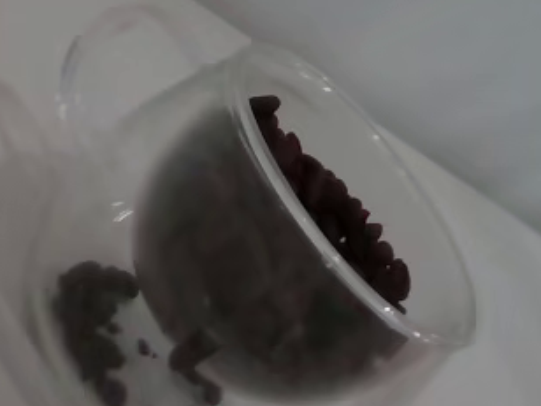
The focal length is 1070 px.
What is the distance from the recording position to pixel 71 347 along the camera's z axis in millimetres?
257

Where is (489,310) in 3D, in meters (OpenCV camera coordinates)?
(0.109, 0.054, 0.531)

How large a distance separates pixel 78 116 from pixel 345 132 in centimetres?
9.1

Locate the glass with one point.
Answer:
(243, 297)

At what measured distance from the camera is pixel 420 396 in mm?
399

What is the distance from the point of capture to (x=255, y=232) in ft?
0.736

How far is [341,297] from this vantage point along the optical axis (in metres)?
0.222

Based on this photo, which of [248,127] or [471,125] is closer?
[248,127]

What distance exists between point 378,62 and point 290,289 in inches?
14.17

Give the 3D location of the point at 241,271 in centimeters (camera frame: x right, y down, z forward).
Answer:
(-0.6, 1.4, 22.8)

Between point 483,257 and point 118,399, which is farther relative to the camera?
point 483,257

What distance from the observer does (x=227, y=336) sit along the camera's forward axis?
236mm

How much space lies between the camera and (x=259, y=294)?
0.227m

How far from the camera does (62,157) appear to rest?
31.2cm

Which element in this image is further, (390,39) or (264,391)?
(390,39)

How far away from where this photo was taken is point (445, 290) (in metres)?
0.274

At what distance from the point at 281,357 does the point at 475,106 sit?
0.416 metres

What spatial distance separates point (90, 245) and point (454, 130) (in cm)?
38.7
